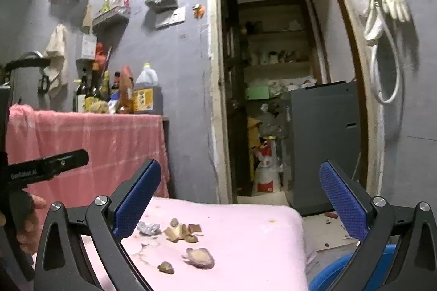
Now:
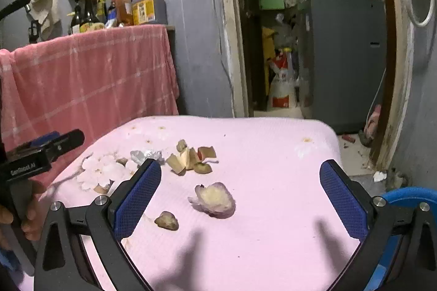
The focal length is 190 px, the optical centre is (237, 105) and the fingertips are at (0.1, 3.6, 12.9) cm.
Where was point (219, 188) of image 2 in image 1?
[204, 251]
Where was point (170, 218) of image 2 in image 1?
[168, 266]
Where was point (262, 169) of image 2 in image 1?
[236, 241]
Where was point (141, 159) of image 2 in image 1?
[143, 228]
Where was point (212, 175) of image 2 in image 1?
[198, 243]
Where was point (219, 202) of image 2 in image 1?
[203, 259]
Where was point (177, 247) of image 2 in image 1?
[173, 284]
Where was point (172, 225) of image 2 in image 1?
[170, 270]
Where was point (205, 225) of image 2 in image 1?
[193, 273]
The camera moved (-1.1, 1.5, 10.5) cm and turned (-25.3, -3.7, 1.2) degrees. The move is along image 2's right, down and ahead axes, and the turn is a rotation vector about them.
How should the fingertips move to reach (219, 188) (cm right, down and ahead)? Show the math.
Same point in image 1: (204, 251)
Lens distortion: too large to triangulate
Estimated depth ≈ 19.1 cm
Right of the camera ≈ -2.0 cm
Down from the camera ≈ 9.0 cm
Offset = (right, down, depth) − fingertips = (-2.0, 9.0, 19.1) − (0.1, 3.6, 12.9) = (-2.1, 5.4, 6.2) cm
Would the fingertips close on that exact spot? no
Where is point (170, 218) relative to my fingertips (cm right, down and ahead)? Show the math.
Same point in image 1: (168, 266)
Lens distortion: too large to triangulate
Estimated depth ≈ 14.7 cm
Right of the camera ≈ -6.3 cm
Down from the camera ≈ 10.6 cm
Offset = (right, down, depth) − fingertips = (-6.3, 10.6, 14.7) − (0.1, 3.6, 12.9) = (-6.4, 7.0, 1.8) cm
Would the fingertips close on that exact spot? no
